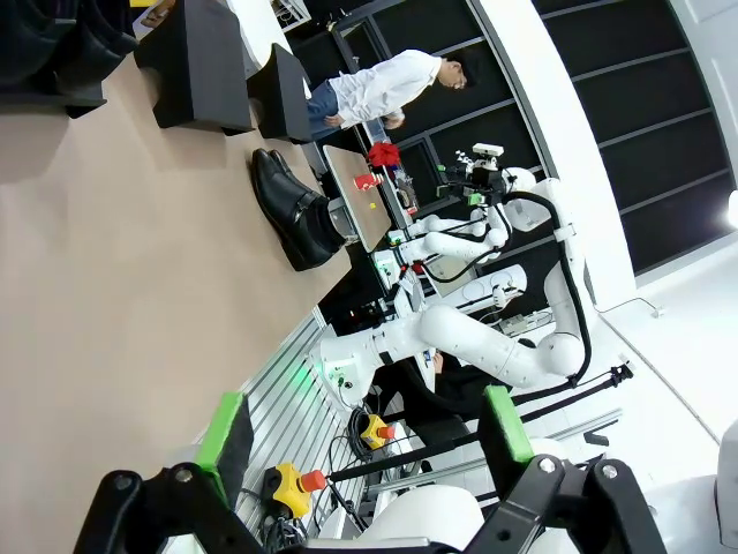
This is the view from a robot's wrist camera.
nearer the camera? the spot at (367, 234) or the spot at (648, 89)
spot at (367, 234)
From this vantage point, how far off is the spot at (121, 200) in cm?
42
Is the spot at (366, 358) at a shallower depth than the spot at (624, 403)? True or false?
true
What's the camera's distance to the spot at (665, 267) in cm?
380
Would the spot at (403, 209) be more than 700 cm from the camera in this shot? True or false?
false
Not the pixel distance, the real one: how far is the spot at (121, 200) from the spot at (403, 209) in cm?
352
